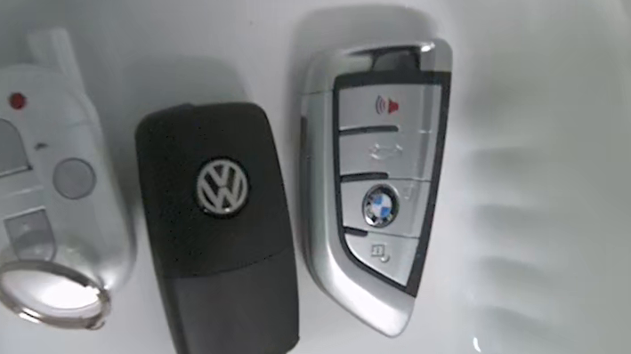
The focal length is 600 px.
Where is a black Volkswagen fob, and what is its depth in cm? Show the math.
Position in the image: (216, 209)
Edges: (153, 259), (290, 232)
Size in pixels = √((290 − 153)² + (259 − 232)²) = 140 px
Real size ≈ 3.4 cm
Depth = focal length × real size ÷ size in pixels = 600 × 3.4 ÷ 140 = 14.6 cm
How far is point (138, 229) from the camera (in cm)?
15.9
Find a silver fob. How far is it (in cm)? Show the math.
Position in the image: (376, 94)
Edges: (302, 176), (436, 190)
Size in pixels = √((436 − 302)² + (190 − 176)²) = 135 px
Real size ≈ 3.6 cm
Depth = focal length × real size ÷ size in pixels = 600 × 3.6 ÷ 135 = 16.0 cm
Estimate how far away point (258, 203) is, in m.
0.148
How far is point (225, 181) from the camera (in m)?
0.144
